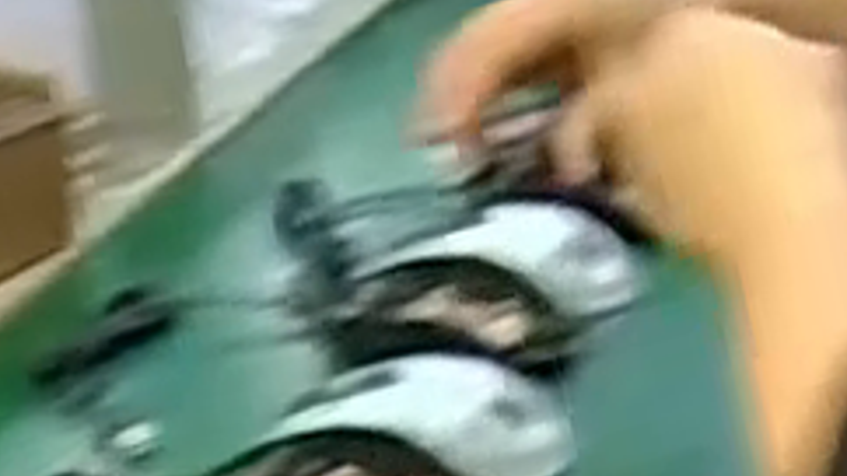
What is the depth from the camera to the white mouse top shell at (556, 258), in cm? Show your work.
Edges: (485, 209), (636, 297)
Real size parallel to the image plane ~ 7.1 cm
Size in the image = sqrt((636 - 485)**2 + (297 - 209)**2) = 175 px
Focal length ~ 2240 px
Depth = focal length * real size / size in the image = 2240 * 7.1 / 175 = 90.9 cm
